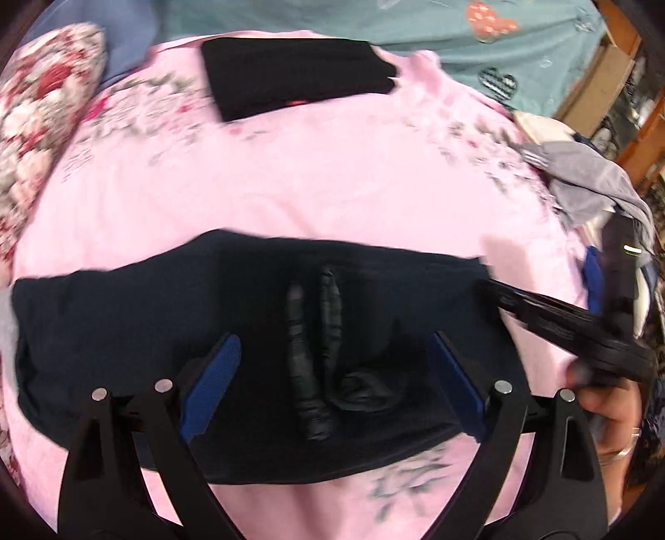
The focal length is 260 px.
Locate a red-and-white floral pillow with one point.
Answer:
(37, 124)

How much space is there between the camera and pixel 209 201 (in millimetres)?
203

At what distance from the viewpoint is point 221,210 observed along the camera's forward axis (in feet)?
0.67

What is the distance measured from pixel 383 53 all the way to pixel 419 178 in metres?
0.36

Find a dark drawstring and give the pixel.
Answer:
(307, 366)

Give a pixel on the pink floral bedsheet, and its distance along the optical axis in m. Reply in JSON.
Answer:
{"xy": [290, 178], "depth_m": 0.236}

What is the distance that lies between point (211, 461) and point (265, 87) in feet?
1.23

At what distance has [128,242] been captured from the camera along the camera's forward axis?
16.8cm

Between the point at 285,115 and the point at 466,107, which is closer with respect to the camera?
the point at 285,115

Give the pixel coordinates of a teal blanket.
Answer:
[415, 25]

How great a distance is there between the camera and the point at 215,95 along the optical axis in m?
0.25

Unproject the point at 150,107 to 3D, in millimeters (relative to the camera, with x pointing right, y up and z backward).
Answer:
(-243, 211, -229)

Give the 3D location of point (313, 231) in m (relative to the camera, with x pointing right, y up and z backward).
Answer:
(-0.016, 0.029, -0.216)

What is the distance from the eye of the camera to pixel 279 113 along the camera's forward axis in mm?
276

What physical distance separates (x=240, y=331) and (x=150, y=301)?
7.0cm

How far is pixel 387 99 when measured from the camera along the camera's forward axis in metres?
0.34

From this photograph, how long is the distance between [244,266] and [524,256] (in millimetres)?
343

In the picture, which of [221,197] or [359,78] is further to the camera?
[359,78]

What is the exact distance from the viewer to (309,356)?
147 millimetres

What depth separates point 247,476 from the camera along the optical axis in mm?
106

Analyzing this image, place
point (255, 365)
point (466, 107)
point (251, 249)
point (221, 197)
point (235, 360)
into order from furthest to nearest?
point (466, 107) > point (221, 197) > point (251, 249) > point (255, 365) > point (235, 360)

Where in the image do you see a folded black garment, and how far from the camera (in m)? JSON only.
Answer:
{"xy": [290, 74], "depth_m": 0.274}
